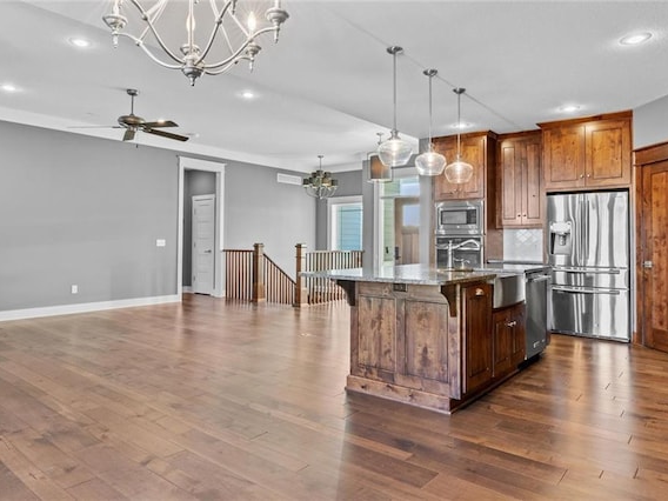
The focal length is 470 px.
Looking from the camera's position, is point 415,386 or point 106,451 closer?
point 106,451

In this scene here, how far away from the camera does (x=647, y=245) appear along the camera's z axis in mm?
5058

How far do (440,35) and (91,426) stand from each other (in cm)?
346

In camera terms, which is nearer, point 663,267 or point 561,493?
point 561,493

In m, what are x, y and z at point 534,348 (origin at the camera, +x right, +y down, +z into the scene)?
(1.79, 0.88, 4.19)

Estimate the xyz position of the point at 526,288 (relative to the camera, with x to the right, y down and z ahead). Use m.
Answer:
(1.66, 0.33, 4.05)

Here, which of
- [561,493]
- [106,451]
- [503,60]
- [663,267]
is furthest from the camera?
[663,267]

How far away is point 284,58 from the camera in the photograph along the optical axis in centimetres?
381

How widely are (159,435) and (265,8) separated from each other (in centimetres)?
292

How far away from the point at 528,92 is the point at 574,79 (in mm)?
452

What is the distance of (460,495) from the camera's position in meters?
1.98

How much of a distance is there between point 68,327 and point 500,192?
585cm

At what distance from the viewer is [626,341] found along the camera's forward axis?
5269mm

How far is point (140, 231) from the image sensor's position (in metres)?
7.82

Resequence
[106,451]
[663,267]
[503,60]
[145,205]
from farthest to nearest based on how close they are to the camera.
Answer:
1. [145,205]
2. [663,267]
3. [503,60]
4. [106,451]

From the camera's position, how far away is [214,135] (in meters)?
7.79

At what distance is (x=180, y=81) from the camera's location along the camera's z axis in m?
5.16

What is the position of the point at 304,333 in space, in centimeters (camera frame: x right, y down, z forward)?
(-35, 97, 549)

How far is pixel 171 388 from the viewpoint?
3.45 meters

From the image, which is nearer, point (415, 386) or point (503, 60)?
point (415, 386)

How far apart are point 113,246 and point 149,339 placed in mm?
2934

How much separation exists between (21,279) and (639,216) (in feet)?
25.6

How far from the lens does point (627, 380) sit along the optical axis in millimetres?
3740
